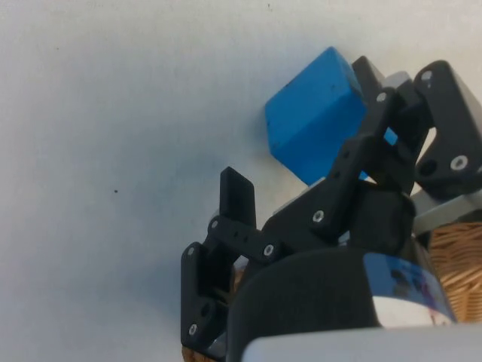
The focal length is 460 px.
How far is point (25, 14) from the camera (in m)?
0.235
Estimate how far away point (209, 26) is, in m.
0.239
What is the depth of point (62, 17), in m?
0.236
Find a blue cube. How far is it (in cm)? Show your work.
Position in the image: (312, 112)
Opposite edges: (275, 157), (358, 83)
Size in the image = sqrt((358 - 275)^2 + (157 - 83)^2) = 111 px
Actual size: about 5.3 cm
Distance from the camera = focal length * actual size / size in the image = 460 * 5.3 / 111 = 22.0 cm
